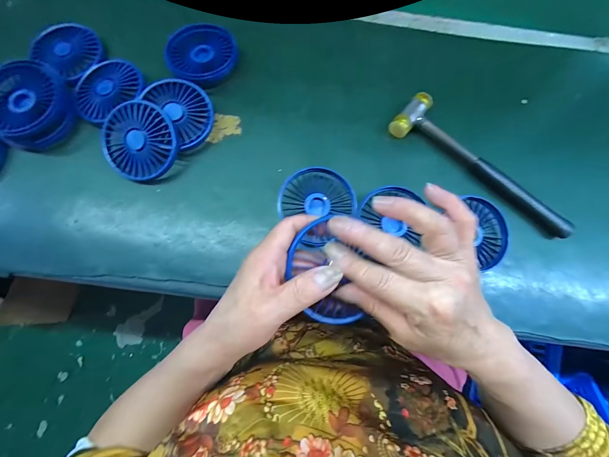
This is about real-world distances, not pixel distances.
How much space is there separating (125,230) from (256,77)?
9.98 inches

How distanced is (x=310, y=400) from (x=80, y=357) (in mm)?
1070

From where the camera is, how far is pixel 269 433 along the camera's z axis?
0.17 m

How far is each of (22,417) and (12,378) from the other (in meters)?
0.12

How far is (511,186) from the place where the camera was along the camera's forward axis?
323 mm

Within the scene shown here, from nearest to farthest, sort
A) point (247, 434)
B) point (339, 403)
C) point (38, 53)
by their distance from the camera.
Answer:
point (247, 434) → point (339, 403) → point (38, 53)

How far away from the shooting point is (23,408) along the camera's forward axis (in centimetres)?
85.2

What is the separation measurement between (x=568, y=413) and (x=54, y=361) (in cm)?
125.7

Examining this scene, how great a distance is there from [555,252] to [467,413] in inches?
9.43

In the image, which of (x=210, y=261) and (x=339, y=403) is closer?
(x=339, y=403)

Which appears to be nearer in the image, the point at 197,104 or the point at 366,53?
the point at 197,104

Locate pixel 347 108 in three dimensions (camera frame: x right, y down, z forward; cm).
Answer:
(5.7, -16.0, 36.5)

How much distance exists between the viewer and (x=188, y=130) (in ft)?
1.07

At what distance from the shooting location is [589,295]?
31.4 cm

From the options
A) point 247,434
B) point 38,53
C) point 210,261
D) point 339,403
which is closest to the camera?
point 247,434

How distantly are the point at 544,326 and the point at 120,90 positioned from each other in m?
0.57

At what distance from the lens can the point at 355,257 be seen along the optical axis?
0.20 m

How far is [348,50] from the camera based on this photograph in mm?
373

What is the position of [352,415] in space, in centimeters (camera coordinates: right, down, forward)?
(3.5, 13.4, 19.6)

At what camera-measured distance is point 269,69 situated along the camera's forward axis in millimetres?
364

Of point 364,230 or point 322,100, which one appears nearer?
point 364,230

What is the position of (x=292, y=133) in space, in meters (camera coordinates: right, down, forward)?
(-0.016, -0.124, 0.353)

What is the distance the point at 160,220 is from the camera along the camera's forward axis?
321mm
